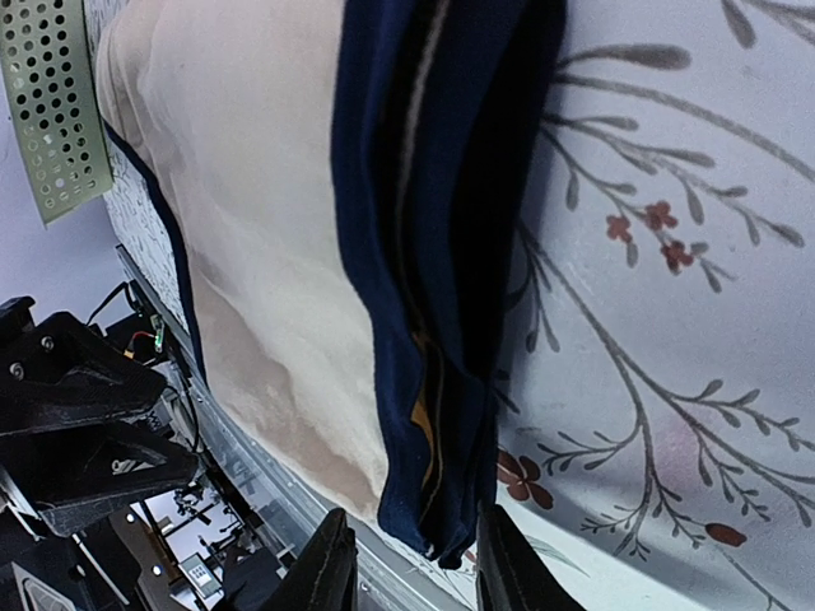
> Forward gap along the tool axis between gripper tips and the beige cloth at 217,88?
34 millimetres
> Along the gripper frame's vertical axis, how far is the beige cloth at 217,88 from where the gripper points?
up by 95 millimetres
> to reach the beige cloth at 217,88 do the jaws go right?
no
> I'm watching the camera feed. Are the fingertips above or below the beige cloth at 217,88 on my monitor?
below
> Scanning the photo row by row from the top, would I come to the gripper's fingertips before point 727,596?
yes
